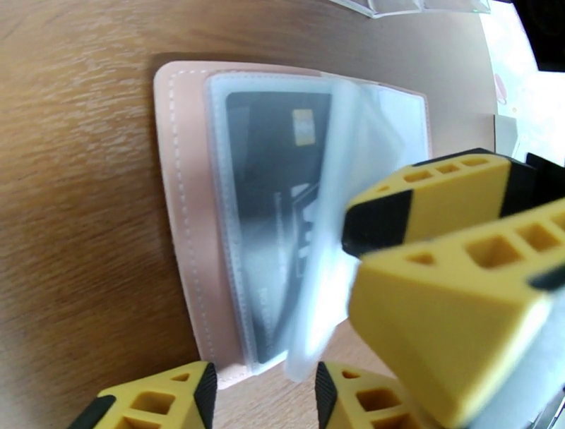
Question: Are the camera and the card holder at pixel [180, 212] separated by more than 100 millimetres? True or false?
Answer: false

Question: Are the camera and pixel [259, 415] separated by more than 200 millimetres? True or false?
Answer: false

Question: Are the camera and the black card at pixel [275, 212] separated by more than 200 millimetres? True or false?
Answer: false

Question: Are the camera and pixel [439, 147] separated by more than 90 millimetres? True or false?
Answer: true

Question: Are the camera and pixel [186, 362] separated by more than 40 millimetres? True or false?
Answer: true

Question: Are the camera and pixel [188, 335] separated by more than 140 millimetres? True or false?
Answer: false

